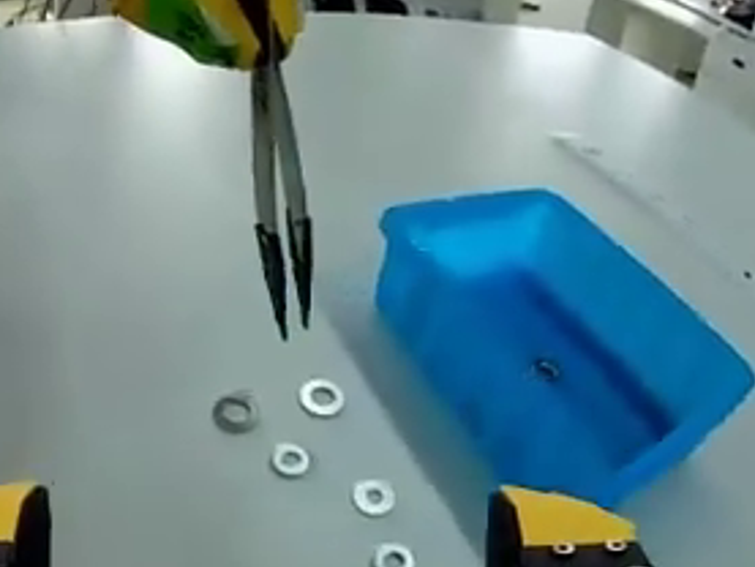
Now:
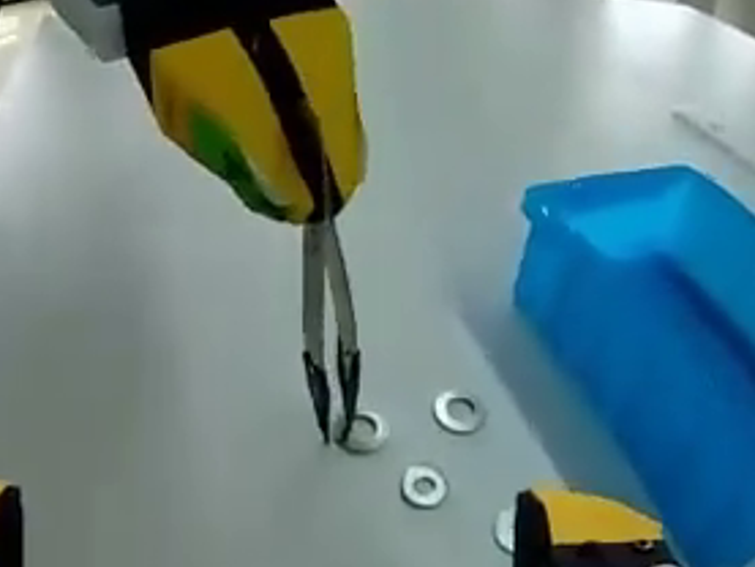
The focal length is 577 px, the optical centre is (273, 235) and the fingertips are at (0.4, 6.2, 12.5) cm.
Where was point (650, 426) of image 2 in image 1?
[493, 411]
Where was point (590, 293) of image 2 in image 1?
[440, 303]
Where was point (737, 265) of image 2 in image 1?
[591, 278]
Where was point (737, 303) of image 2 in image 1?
[589, 312]
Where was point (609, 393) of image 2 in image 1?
[455, 385]
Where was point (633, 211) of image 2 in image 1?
[489, 231]
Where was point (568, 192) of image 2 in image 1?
[427, 211]
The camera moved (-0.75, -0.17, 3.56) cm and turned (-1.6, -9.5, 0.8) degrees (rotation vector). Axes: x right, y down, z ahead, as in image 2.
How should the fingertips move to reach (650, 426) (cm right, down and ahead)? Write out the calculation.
Same point in image 1: (493, 411)
Lens distortion: too large to triangulate
Estimated depth ≈ 15.7 cm
Right of the camera ≈ 12.7 cm
Down from the camera ≈ 6.4 cm
Offset = (right, down, depth) − fingertips = (12.7, 6.4, 15.7) − (0.4, 6.2, 12.5) = (12.3, 0.2, 3.2) cm
If I closed now, would that point be between the fingertips? no
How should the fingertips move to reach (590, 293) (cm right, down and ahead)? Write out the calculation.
Same point in image 1: (440, 303)
Lens distortion: too large to triangulate
Estimated depth ≈ 18.6 cm
Right of the camera ≈ 11.5 cm
Down from the camera ≈ 2.1 cm
Offset = (right, down, depth) − fingertips = (11.5, 2.1, 18.6) − (0.4, 6.2, 12.5) = (11.1, -4.1, 6.1) cm
If I closed now, would that point be between the fingertips? no
